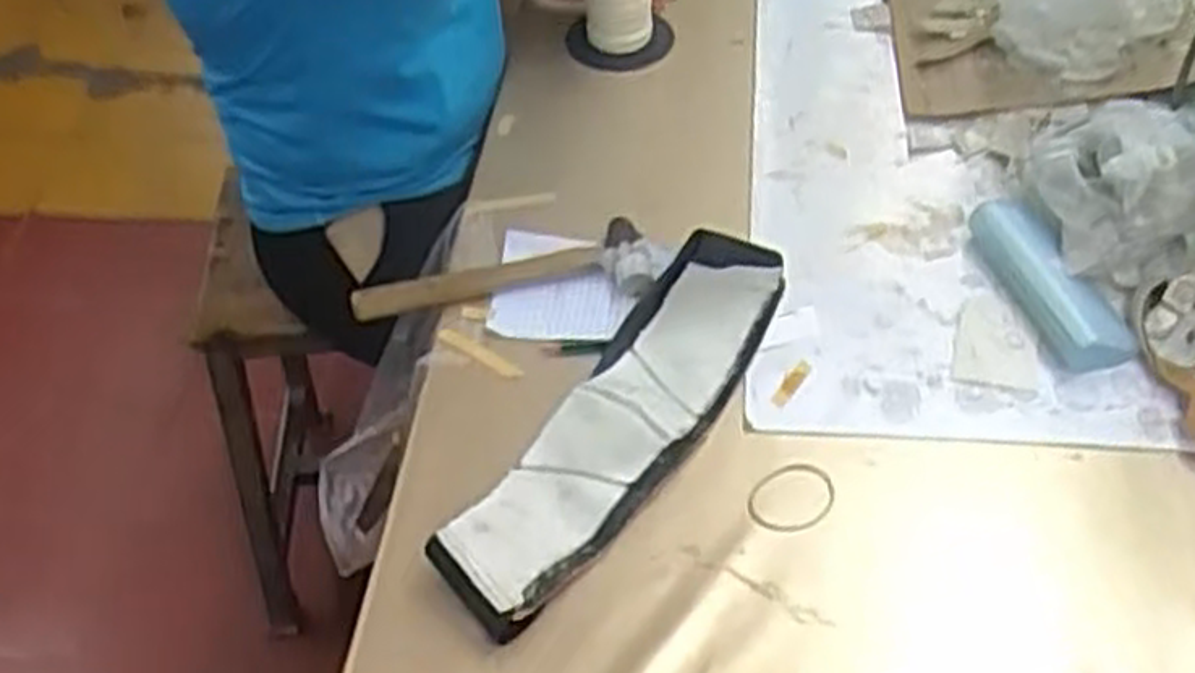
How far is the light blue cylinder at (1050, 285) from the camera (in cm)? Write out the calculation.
Opposite edges: (980, 203), (1112, 367)
Physical span: about 15.0 cm
Apparent span = sqrt((1112 - 980)^2 + (367 - 203)^2) = 211 px
Focal length: about 1210 px
Distance from the camera = focal length * physical span / apparent span = 1210 * 15.0 / 211 = 86.0 cm
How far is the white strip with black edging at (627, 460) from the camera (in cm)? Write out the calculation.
Opposite edges: (773, 250), (466, 606)
Physical span: about 30.6 cm
Apparent span = sqrt((773 - 466)^2 + (606 - 250)^2) = 470 px
Distance from the camera = focal length * physical span / apparent span = 1210 * 30.6 / 470 = 78.8 cm
